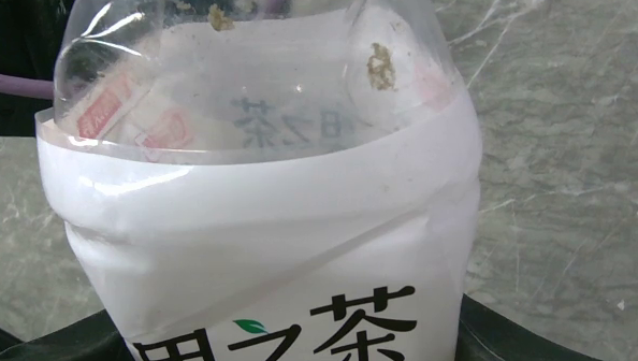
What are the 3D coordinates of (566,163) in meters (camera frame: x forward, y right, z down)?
(0.341, 0.183, -0.012)

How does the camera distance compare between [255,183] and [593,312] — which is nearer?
[255,183]

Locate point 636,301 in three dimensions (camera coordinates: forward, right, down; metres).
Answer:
(0.303, 0.214, 0.081)

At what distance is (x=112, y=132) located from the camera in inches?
2.71

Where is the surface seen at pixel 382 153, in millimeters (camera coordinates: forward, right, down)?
(65, 9, -4)

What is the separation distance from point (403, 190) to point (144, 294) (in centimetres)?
4.2

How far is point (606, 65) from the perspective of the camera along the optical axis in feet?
1.144

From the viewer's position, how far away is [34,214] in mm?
520

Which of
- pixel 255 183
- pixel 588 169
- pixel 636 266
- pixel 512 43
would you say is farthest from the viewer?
pixel 512 43

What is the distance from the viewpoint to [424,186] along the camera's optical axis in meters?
0.066

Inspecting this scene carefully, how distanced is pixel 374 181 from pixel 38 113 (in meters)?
0.206

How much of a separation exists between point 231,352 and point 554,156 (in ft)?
1.098

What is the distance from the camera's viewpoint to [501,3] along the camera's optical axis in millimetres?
391

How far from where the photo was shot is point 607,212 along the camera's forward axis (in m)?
0.323

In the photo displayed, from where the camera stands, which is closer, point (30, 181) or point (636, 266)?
point (636, 266)

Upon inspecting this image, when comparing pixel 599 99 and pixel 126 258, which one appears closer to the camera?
pixel 126 258

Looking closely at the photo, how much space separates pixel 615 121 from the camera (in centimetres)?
33.6

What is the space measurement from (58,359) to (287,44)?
57 mm

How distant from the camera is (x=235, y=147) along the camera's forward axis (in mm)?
65

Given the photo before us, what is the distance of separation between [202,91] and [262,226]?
0.022 meters

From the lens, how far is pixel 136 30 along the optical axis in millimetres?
75

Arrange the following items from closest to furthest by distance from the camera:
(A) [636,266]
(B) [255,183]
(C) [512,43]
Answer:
(B) [255,183]
(A) [636,266]
(C) [512,43]

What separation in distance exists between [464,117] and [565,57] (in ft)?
1.134
